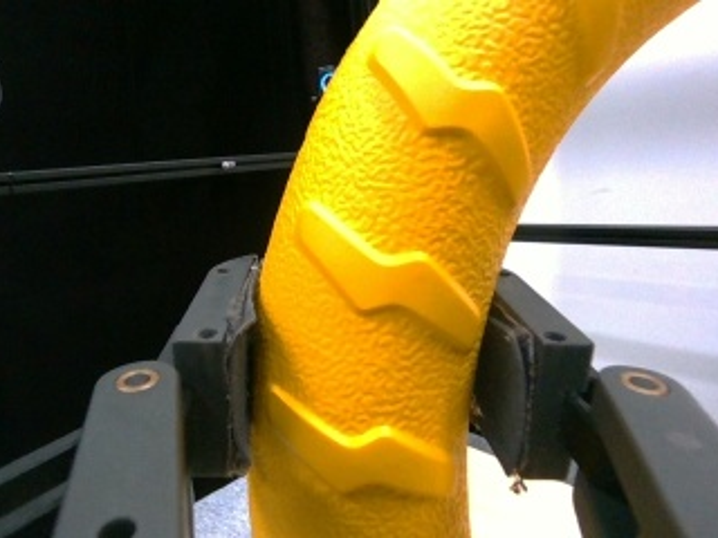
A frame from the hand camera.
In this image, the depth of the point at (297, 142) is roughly 135.5 centimetres.
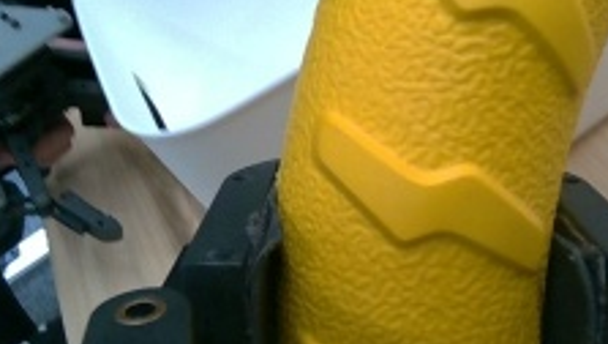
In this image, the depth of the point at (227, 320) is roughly 7.1 centimetres.
